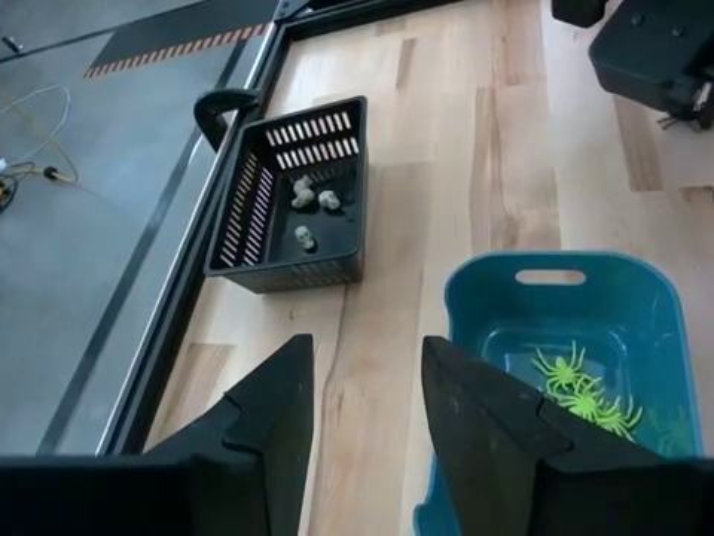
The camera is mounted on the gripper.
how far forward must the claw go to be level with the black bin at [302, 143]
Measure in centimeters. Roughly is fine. ~33 centimeters
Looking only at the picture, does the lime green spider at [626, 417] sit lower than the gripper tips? yes
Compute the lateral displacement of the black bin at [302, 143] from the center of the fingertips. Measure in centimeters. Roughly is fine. left 3 centimeters
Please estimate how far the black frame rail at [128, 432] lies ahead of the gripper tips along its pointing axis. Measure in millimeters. ~173 millimeters
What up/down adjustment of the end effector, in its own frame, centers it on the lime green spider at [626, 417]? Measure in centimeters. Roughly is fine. down 9 centimeters
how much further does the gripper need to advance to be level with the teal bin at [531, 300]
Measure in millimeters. ~149 millimeters
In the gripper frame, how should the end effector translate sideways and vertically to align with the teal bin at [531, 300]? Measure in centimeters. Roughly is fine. right 10 centimeters; down 5 centimeters
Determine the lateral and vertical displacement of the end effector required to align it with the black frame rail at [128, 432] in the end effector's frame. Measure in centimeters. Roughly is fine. left 14 centimeters; down 16 centimeters
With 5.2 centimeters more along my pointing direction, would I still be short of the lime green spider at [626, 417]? yes
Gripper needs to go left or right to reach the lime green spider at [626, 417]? right
